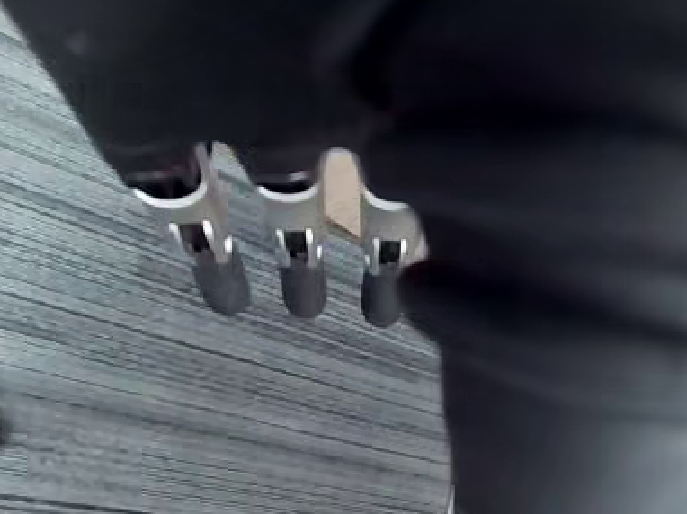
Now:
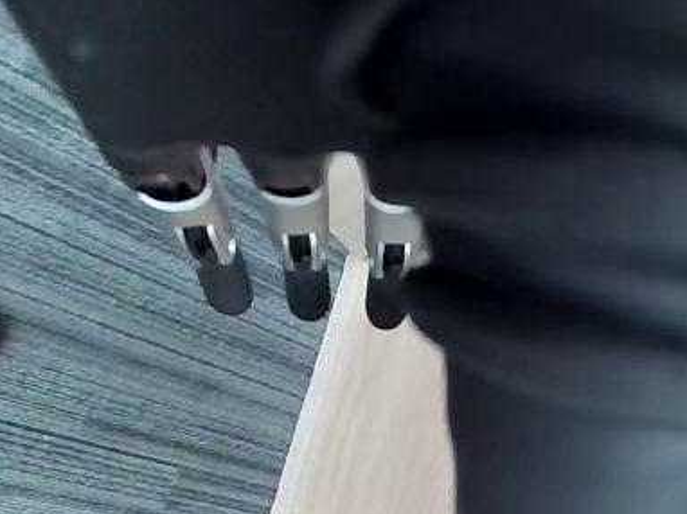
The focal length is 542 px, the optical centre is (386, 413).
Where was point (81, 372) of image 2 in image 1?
[288, 474]
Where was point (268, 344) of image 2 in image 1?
[426, 423]
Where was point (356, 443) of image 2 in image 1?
hidden
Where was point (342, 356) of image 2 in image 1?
hidden
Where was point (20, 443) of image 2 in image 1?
out of view
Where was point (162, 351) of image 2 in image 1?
[345, 444]
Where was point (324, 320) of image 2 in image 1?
hidden
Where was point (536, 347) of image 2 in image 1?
on the gripper
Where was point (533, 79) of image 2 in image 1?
on the gripper
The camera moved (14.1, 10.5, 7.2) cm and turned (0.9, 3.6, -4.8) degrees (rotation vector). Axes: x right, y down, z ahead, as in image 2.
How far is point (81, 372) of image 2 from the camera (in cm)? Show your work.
In image 1: (288, 474)
Lens distortion: small
Corrected for the turn = (288, 474) rotated by (-0.9, -3.6, 4.8) degrees = (247, 474)
Disparity in x = 247 - 81 = 166 px
Pixels from centre = 247 - 386 = -139 px
Depth = (focal length · move right - pixels from centre · move ahead) / disparity = (542 · 14.1 - (-139) · 7.2) / 166 = (7642.2 - (-1000.8)) / 166 = 8643 / 166 = 52.1 cm
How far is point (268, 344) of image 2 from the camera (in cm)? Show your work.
In image 1: (426, 423)
Lens distortion: small
Corrected for the turn = (426, 423) rotated by (-0.9, -3.6, 4.8) degrees = (391, 433)
Disparity in x = 391 - 268 = 123 px
Pixels from centre = 391 - 386 = 5 px
Depth = (focal length · move right - pixels from centre · move ahead) / disparity = (542 · 14.1 - 5 · 7.2) / 123 = (7642.2 - 36) / 123 = 7606.2 / 123 = 61.8 cm
